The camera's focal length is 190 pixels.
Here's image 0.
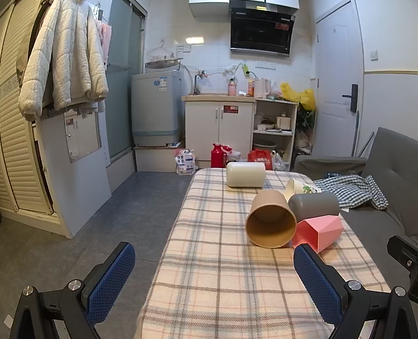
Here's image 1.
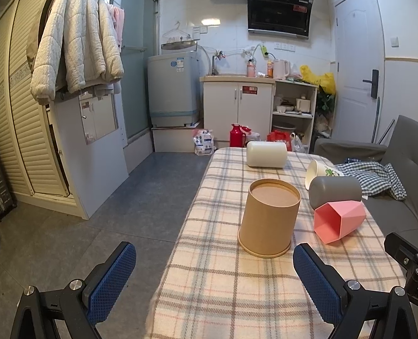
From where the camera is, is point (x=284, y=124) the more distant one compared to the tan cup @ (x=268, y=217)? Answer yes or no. Yes.
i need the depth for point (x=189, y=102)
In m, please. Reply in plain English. I'd estimate 1.830 meters.
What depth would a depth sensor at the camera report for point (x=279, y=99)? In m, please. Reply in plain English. Around 1.883 meters.
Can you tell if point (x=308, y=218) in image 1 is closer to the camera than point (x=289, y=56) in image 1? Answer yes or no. Yes.
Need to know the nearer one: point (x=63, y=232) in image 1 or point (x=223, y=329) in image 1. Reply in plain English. Point (x=223, y=329) in image 1 is closest.
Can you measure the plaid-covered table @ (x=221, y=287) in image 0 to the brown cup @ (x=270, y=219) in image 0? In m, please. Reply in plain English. That's roughly 0.168 meters.
